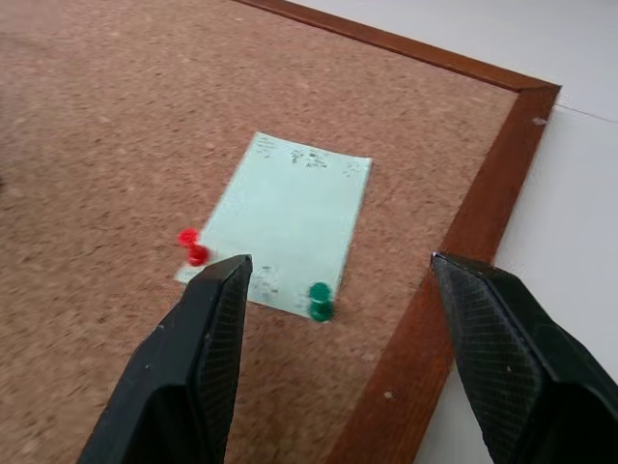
<question>Which is at a greater distance from the camera, the green note or the green pushpin at x=320, y=300?</question>
<answer>green note</answer>
<question>I'd like to know the width of the green note. I need it in inches.</question>
<answer>2.0</answer>
<question>Where along the depth axis is the red pushpin at x=193, y=248, counting from the camera (inches)?</question>
<answer>4.8</answer>
<question>How long would a straight line from the green note to the green pushpin at x=320, y=300 be (inches)?</question>
<answer>1.4</answer>
